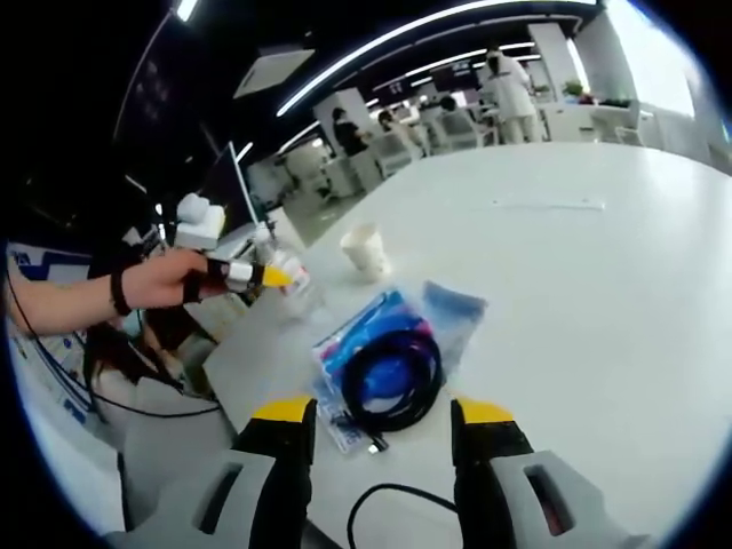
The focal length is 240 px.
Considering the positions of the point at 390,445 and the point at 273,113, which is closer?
the point at 390,445

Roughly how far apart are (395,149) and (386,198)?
2091mm

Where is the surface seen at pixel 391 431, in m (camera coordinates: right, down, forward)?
(0.013, 0.132, 0.192)

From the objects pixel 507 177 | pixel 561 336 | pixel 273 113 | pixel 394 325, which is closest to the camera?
pixel 561 336

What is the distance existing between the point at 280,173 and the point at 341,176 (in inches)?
54.05

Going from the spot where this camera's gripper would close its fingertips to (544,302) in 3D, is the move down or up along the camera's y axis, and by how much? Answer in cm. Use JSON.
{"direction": "up", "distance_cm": 3.7}

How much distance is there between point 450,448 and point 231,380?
391 mm

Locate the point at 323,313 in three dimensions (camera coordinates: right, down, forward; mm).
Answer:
(-91, 47, 402)

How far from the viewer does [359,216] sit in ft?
2.343

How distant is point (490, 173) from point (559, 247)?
408 millimetres

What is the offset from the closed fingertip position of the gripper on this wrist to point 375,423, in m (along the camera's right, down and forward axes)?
(-0.013, 0.069, 0.067)

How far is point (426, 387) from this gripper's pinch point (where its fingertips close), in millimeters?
91

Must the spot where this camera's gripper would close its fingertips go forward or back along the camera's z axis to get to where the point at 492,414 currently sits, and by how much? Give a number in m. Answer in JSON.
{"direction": "back", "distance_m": 0.043}

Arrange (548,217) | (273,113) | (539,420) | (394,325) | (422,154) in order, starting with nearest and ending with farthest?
(539,420), (394,325), (548,217), (422,154), (273,113)

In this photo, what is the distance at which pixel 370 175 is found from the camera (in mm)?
3163

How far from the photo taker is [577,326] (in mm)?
187

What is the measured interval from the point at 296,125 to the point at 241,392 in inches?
188.39

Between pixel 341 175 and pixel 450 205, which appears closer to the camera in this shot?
pixel 450 205

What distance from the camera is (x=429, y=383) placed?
0.205m

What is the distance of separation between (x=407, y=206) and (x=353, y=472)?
23.32 inches

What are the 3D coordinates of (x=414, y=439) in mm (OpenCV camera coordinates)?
(34, 139, 187)

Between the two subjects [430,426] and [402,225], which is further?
[402,225]

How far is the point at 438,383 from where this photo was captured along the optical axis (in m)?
0.205

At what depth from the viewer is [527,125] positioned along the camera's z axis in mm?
1739

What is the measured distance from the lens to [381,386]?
23.8cm

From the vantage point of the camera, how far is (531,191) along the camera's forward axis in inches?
16.48

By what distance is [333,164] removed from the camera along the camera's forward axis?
3552mm
